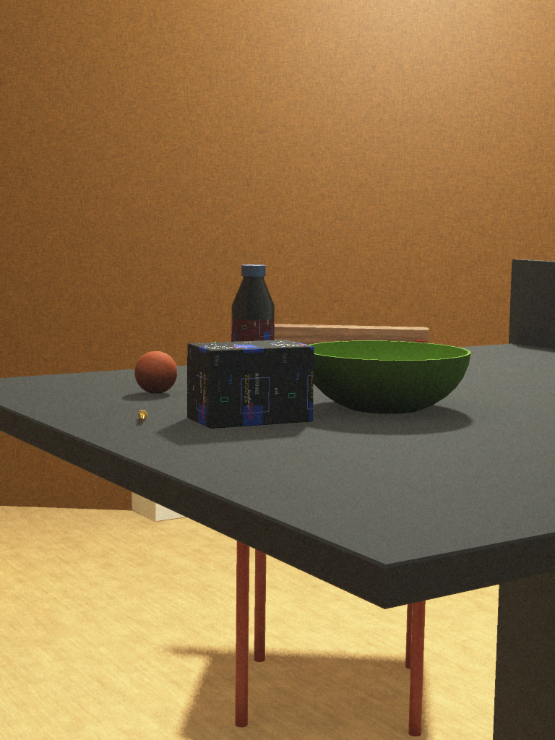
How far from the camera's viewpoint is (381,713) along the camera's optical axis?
2.648m

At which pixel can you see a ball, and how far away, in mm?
(155, 372), 1417 mm

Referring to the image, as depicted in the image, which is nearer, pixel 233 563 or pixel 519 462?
pixel 519 462

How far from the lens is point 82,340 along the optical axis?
14.245ft

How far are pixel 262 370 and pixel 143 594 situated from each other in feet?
7.689

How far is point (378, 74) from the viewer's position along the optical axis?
162.22 inches

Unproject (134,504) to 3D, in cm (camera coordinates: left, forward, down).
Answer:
(53.8, 439.3, 50.3)

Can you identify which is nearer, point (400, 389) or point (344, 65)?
point (400, 389)

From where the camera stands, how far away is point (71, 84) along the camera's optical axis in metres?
4.221

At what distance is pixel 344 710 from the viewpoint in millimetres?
2664

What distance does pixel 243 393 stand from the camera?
48.29 inches

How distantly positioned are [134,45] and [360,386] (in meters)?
3.192

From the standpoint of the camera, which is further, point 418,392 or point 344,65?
point 344,65

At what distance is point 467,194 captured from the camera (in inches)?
163.27

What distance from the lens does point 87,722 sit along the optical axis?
2582 millimetres

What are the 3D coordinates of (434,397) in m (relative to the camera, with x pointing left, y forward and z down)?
(-0.175, 1.303, 0.030)

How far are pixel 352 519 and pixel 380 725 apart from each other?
6.095 feet

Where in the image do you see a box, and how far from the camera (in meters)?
[250, 383], 1.228 meters

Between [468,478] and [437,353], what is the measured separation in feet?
1.410
